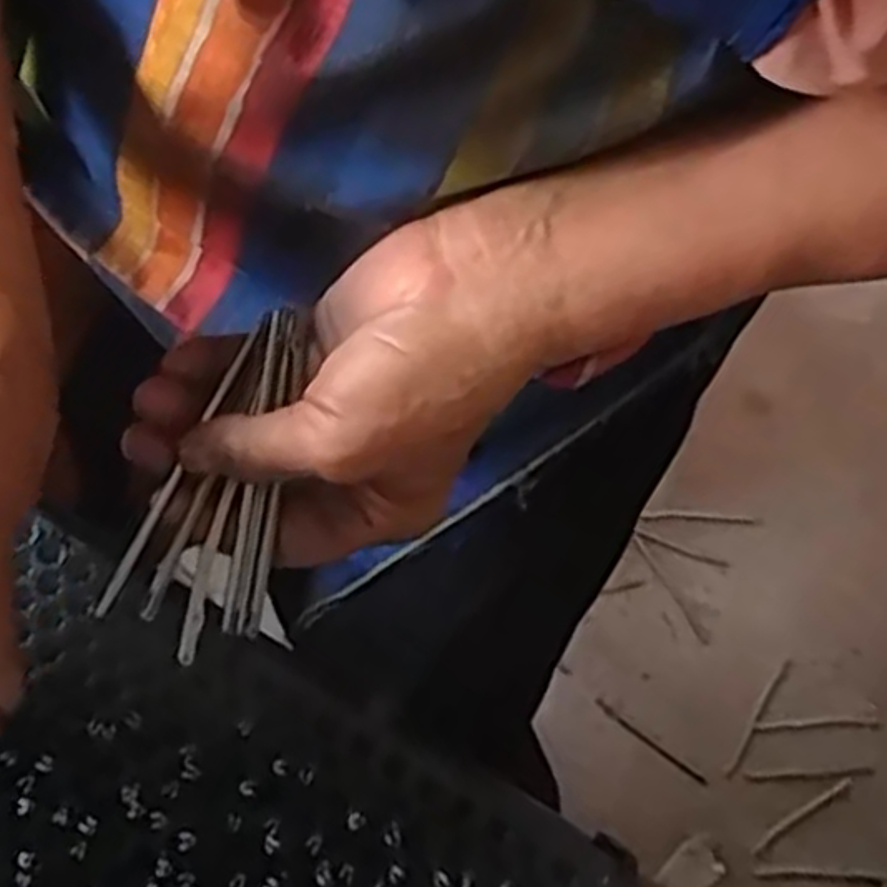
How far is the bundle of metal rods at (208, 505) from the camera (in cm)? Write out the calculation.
Endpoints: (305, 313), (142, 618)
True size ≈ 11.1 cm
Size in pixels = √((305 - 142)² + (618 - 313)²) = 346 px
Focal length ≈ 1110 px
Depth = focal length × true size / size in pixels = 1110 × 11.1 / 346 = 35.6 cm
